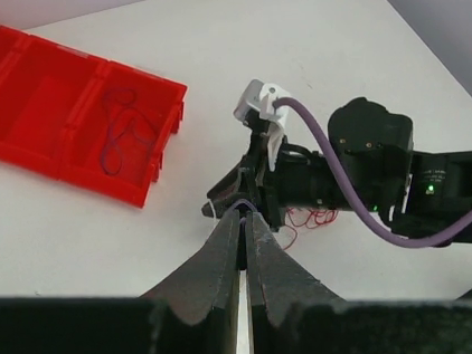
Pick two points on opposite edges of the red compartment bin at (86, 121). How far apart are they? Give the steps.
Real span ≈ 18.0 cm
Edge pixels: (13, 162), (52, 42)
Apparent span = √((52 − 13)² + (162 − 42)²) = 126 px
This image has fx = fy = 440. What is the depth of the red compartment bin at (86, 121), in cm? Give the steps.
Distance from the camera = focal length × real span / apparent span = 440 × 18.0 / 126 = 62.9 cm
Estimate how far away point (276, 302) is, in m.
0.075
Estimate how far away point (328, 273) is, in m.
0.617
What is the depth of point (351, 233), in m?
0.654
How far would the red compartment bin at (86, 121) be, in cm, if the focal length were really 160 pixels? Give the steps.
Distance from the camera = focal length × real span / apparent span = 160 × 18.0 / 126 = 22.9 cm
